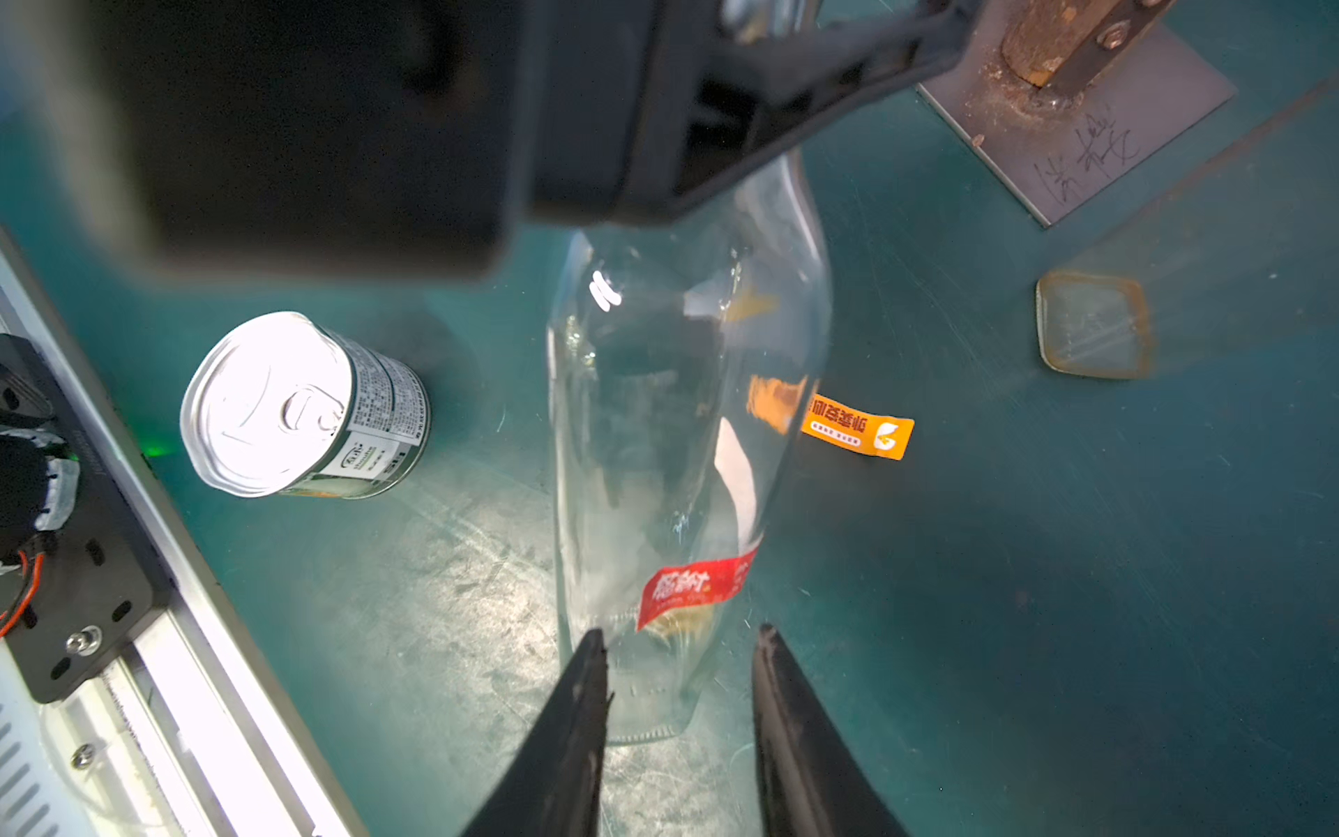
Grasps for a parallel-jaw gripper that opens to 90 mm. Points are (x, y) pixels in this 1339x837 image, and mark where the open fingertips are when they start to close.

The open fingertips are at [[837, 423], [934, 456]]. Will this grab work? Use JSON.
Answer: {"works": true}

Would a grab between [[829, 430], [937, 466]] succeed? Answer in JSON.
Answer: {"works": true}

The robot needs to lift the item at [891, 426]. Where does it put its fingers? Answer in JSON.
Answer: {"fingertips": [[842, 422], [930, 453]]}

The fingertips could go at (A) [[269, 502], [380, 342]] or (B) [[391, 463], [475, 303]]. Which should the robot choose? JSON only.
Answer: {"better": "A", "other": "finger_hits_object"}

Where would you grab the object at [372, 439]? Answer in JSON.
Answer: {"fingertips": [[287, 509], [356, 331]]}

